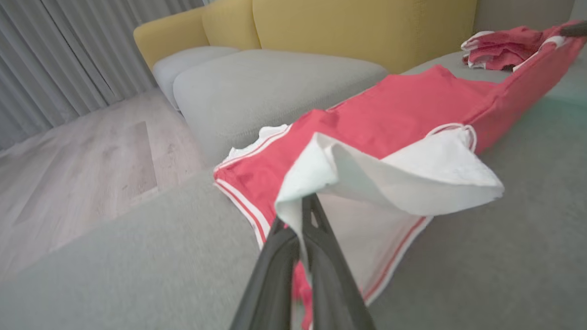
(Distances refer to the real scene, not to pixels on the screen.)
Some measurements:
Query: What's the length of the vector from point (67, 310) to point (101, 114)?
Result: 121.2 in.
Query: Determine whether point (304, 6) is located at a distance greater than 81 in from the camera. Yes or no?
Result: No.
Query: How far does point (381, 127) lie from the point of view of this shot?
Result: 12.7 in.
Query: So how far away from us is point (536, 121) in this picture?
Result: 10.6 in.
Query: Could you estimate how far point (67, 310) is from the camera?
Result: 8.3 in.
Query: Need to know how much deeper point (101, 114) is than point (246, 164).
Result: 89.1 in.
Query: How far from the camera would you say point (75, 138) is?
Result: 82.3 in.
